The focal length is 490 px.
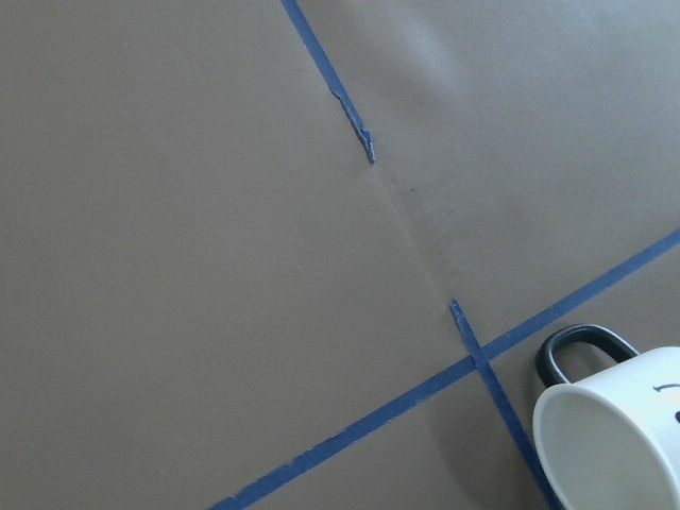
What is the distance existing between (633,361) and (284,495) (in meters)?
0.217

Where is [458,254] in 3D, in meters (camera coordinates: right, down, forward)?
(0.081, -0.002, 0.338)

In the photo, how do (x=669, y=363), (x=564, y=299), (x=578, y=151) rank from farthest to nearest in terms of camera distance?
(x=578, y=151), (x=564, y=299), (x=669, y=363)

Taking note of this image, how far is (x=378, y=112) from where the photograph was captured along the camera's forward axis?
0.351m

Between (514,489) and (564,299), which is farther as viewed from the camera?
(564,299)

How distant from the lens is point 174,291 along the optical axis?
0.950 ft

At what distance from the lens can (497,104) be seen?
0.376 metres

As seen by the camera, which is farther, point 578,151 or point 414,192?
point 578,151

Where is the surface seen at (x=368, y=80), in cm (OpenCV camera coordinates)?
(2.0, -12.7, 35.5)

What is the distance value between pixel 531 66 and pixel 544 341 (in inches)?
8.58

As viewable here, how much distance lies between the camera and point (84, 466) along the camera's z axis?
10.14 inches

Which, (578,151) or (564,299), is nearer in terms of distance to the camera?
(564,299)

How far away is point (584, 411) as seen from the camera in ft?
0.918

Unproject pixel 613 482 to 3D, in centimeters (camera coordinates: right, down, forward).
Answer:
(15.2, 12.6, 27.3)

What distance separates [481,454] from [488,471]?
1.1cm

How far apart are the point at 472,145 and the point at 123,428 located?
11.52 inches

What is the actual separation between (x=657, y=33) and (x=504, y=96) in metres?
0.183

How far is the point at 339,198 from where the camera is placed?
328 mm

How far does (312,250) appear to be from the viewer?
315 mm

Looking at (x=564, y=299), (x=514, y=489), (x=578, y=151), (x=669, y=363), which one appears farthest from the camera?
(x=578, y=151)

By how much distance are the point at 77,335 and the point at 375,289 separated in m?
0.176

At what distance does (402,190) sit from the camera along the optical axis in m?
0.339

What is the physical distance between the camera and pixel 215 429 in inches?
10.87
